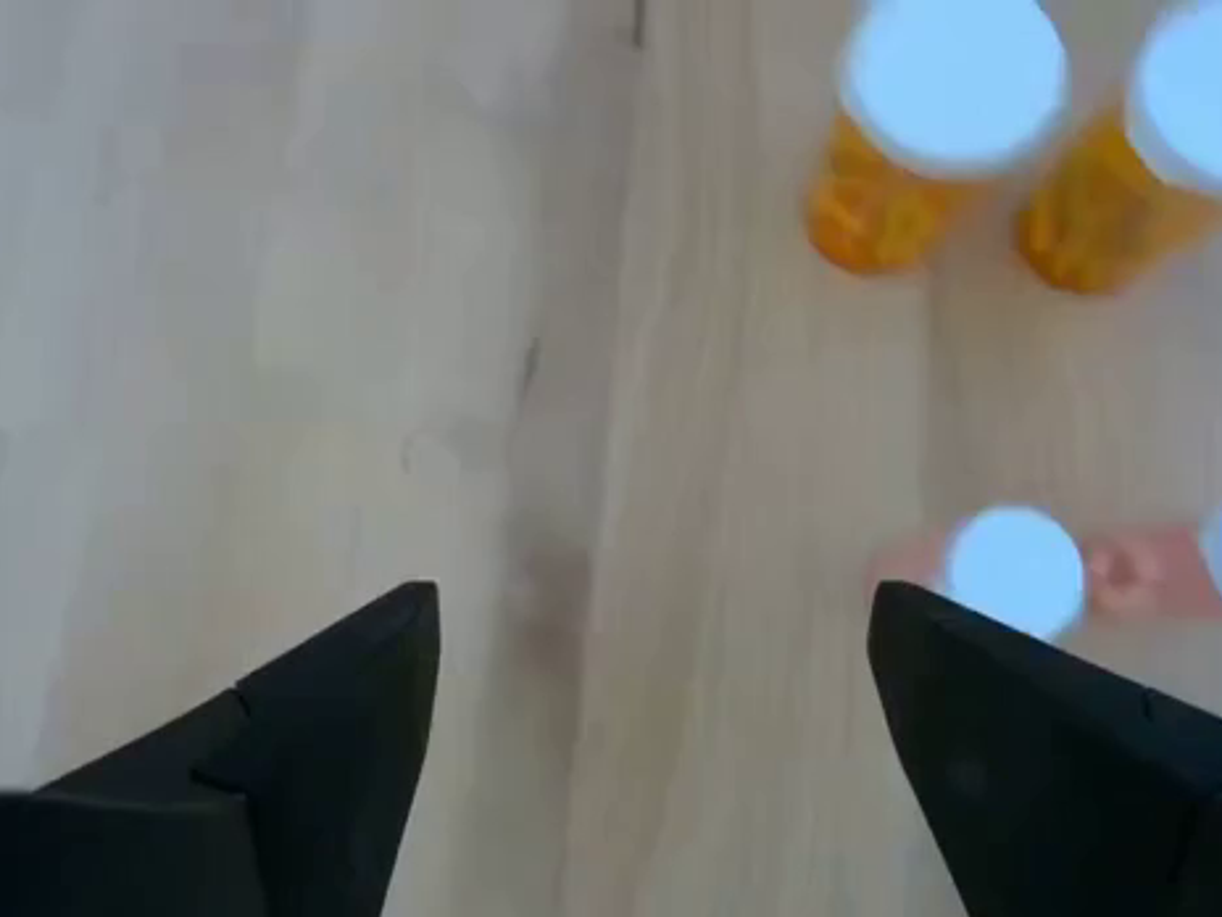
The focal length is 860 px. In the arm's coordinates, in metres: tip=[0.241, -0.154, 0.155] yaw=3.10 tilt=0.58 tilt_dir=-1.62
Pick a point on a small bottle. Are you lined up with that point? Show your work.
Small bottle: at (949, 67)
Going straight down, the gripper lands at: (612, 660)
Offset right in the picture: about 0.070 m
Offset up in the picture: about 0.122 m
Picture right, in the arm's axes = (cos(yaw), sin(yaw)) = (cos(3.10), sin(3.10)) = (-0.999, 0.042)
Picture up, in the arm's axes = (-sin(yaw), cos(yaw)) = (-0.042, -0.999)
Move = offset right * picture right + offset up * picture up = 0.070 * (-0.999, 0.042) + 0.122 * (-0.042, -0.999) = (-0.075, -0.119) m
Goal = tip + move = (0.241, -0.154) + (-0.075, -0.119) = (0.166, -0.273) m
Distance to move = sqrt((-0.075)^2 + (-0.119)^2) = 0.141 m
Lined up (within 0.02 m)? 0.141 >= 0.02, so no
